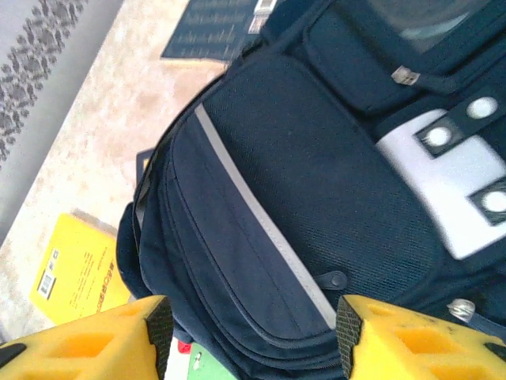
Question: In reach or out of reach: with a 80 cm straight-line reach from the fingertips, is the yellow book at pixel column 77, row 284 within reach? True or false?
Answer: true

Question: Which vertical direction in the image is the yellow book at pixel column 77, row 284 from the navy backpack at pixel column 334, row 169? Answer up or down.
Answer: down

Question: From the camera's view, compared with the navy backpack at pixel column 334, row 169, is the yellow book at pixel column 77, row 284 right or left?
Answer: left

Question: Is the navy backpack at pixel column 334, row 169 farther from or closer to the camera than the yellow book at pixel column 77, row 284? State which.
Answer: closer

